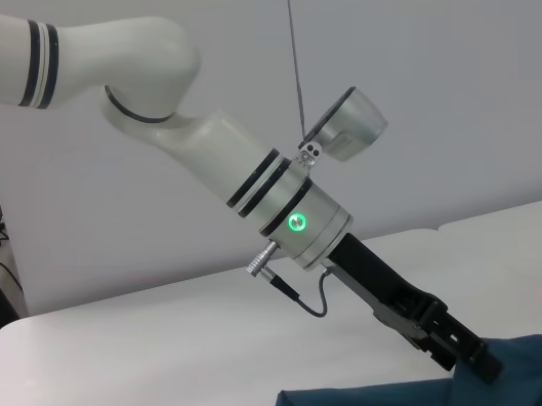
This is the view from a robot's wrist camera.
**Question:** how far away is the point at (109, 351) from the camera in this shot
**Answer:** 66.1cm

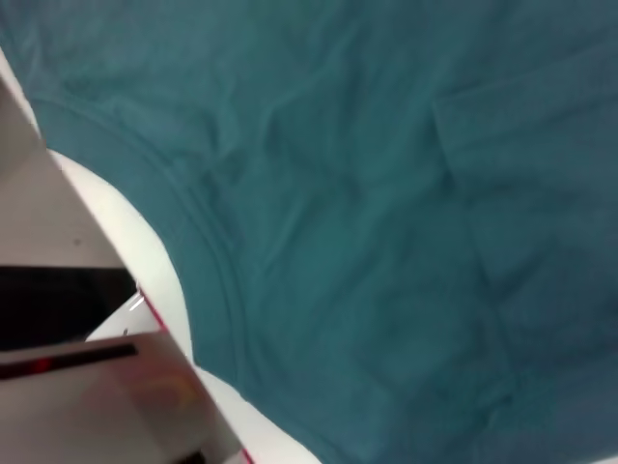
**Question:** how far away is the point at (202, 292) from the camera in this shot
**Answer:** 25.1cm

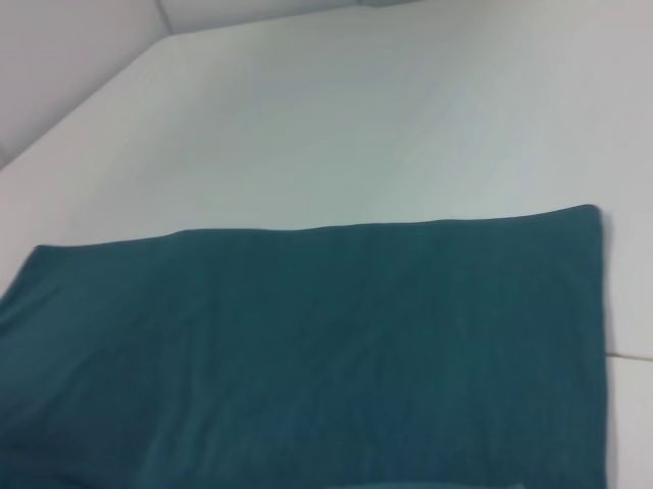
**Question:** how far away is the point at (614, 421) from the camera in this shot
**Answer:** 31.2cm

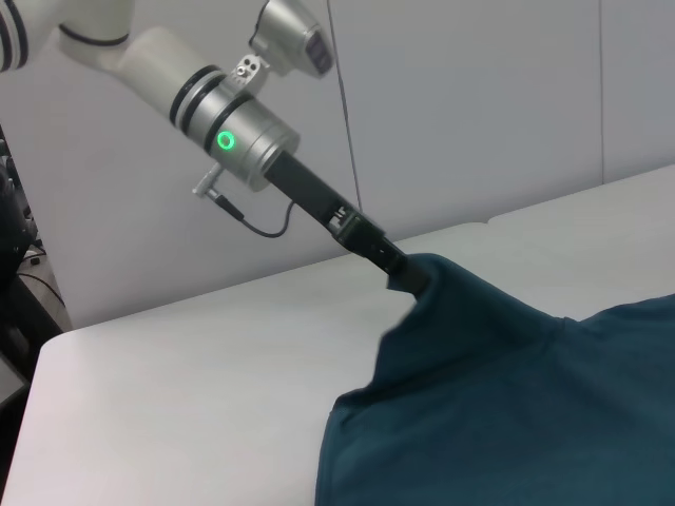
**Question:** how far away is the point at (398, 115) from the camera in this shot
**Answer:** 81.9cm

